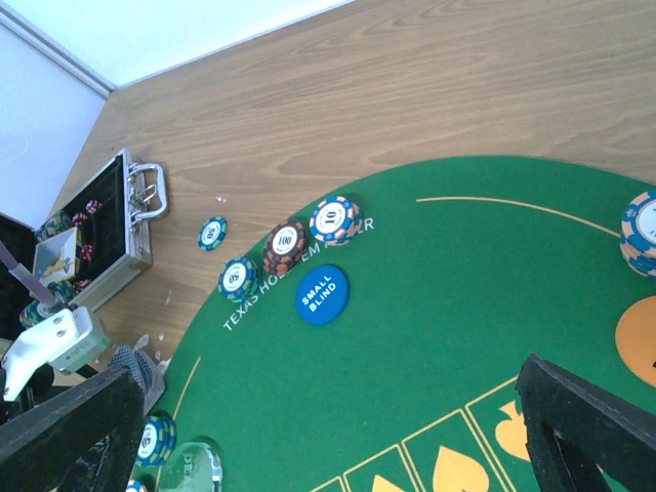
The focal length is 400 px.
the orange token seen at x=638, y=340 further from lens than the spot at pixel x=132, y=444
Yes.
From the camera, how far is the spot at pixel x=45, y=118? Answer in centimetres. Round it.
74 centimetres.
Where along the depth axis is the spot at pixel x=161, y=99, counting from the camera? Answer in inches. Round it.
26 inches.
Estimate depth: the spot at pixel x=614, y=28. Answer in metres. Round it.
0.28 metres.
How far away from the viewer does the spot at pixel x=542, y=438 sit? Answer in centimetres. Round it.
9 centimetres.
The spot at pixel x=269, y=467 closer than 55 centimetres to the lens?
Yes.
